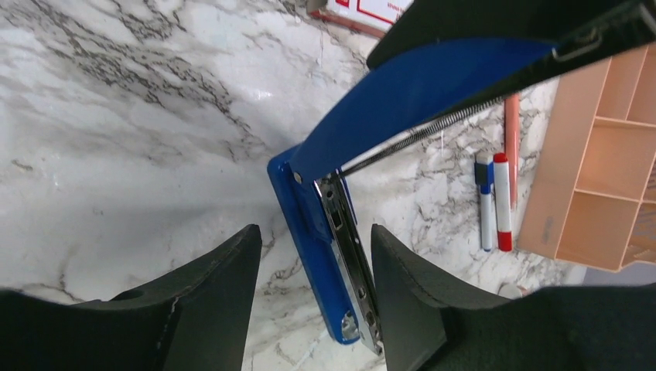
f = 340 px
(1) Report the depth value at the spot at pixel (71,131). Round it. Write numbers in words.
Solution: Twelve centimetres.
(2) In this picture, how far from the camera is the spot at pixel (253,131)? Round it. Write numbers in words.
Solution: Seventeen centimetres.
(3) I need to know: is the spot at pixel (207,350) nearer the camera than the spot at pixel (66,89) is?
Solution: Yes.
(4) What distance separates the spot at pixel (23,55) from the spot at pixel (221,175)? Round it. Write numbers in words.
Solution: Eight centimetres.
